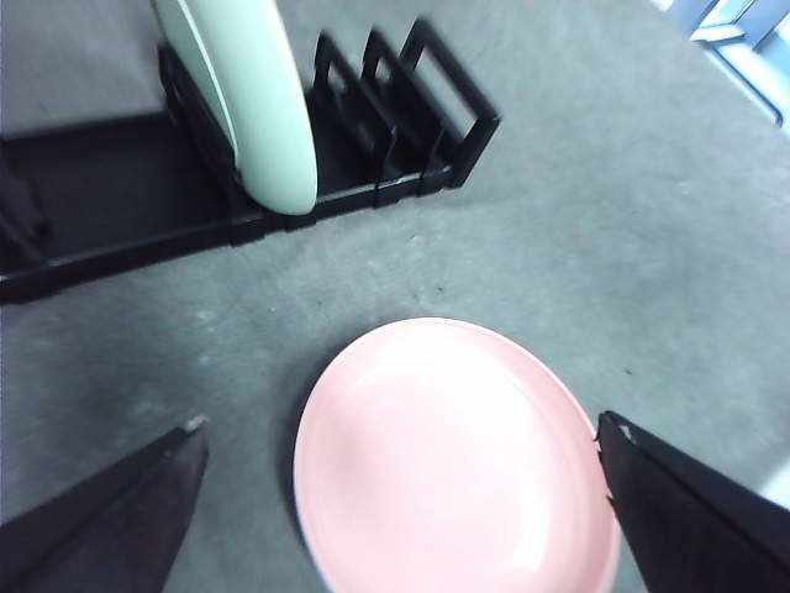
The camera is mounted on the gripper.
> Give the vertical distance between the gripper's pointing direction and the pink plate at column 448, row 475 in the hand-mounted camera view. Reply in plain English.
Approximately 0.156 m down.
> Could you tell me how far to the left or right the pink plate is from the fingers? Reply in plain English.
Something like 0.027 m to the right.
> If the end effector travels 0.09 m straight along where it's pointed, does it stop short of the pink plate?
yep
